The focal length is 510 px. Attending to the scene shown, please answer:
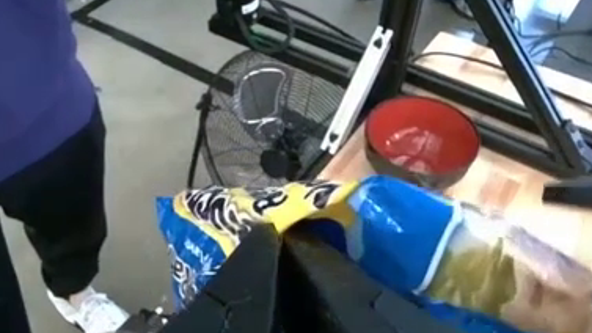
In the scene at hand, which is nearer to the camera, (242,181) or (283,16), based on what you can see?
(283,16)

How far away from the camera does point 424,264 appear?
0.099m

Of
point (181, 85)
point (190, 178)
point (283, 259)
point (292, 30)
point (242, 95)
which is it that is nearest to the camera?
point (283, 259)

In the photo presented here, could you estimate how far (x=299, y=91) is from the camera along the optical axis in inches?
50.00

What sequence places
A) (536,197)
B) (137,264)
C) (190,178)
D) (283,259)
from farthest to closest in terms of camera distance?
(190,178), (137,264), (536,197), (283,259)

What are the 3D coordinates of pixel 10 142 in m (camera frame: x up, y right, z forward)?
(0.034, -0.400, 0.675)

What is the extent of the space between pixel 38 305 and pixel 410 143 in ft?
3.846

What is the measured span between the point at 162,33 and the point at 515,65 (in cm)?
187.1

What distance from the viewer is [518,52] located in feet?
1.762

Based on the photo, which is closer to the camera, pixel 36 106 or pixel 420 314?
pixel 420 314

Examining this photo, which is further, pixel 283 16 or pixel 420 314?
pixel 283 16

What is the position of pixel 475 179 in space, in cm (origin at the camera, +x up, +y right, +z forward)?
(-1.5, 19.5, 58.8)

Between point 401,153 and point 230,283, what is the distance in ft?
1.659

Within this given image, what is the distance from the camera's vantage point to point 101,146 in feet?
3.111

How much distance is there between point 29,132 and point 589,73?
1.634 meters

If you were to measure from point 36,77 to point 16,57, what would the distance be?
0.048 m

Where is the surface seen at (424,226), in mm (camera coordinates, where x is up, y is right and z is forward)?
(-11, 24, 100)

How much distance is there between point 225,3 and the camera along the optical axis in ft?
2.327

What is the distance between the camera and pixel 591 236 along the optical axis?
21.52 inches

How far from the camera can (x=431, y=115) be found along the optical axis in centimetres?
57.0

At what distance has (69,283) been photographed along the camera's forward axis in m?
1.137

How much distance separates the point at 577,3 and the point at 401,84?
1.705 meters

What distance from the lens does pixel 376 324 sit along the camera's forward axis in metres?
0.066
